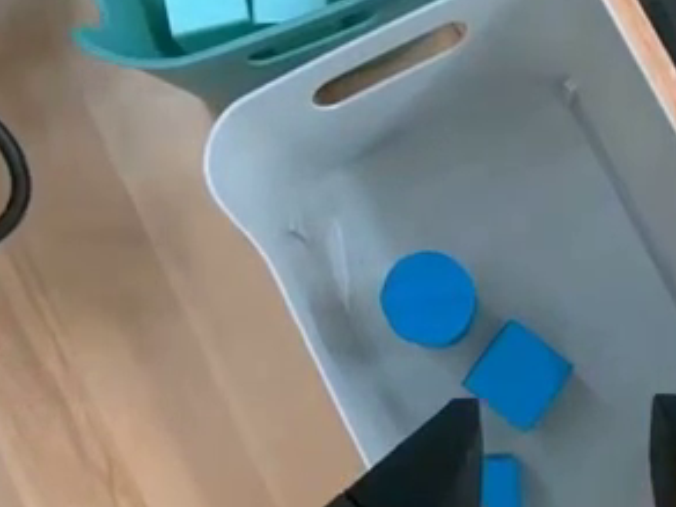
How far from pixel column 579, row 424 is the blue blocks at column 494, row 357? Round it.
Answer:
5 centimeters
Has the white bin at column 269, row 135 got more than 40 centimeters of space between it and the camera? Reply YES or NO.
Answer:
NO
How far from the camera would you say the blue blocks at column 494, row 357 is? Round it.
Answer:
27 centimeters
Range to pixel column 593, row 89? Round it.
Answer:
28 centimeters
